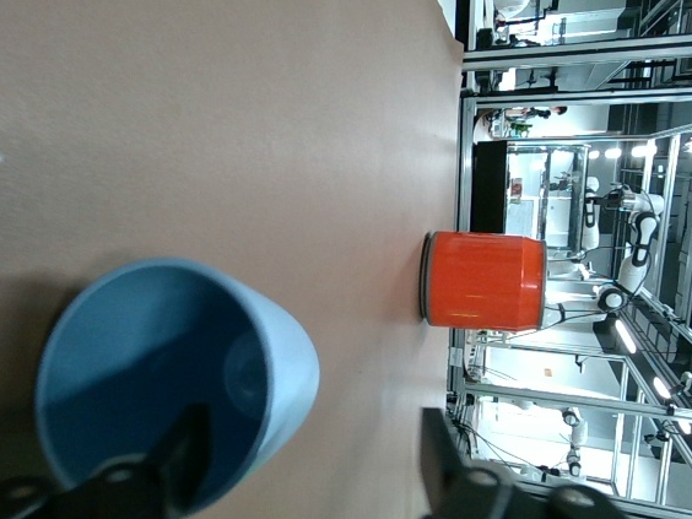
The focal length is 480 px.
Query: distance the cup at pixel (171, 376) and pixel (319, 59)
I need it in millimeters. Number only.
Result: 260
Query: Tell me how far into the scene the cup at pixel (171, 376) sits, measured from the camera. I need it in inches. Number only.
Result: 7.7
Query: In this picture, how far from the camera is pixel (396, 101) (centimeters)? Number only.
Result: 60.0
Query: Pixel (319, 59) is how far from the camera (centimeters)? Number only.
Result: 35.6
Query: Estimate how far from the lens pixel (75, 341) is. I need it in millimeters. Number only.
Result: 157
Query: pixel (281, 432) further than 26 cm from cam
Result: Nope.
